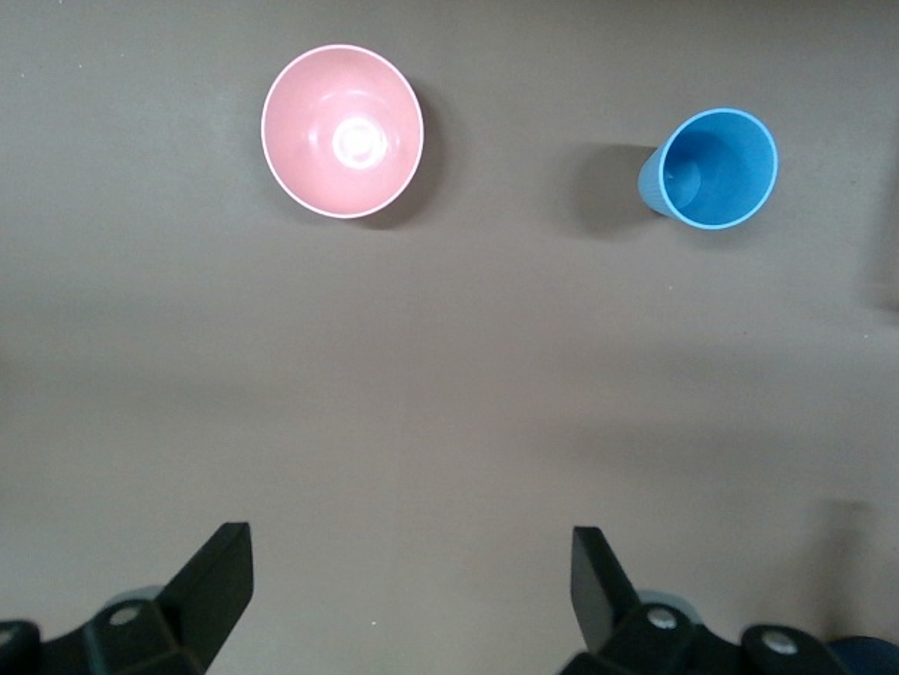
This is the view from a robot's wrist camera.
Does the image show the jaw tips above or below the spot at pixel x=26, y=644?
Above
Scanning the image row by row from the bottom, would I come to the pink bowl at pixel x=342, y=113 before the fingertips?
No
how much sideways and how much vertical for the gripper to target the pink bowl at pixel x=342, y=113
Left by 0.086 meters, up by 0.225 meters
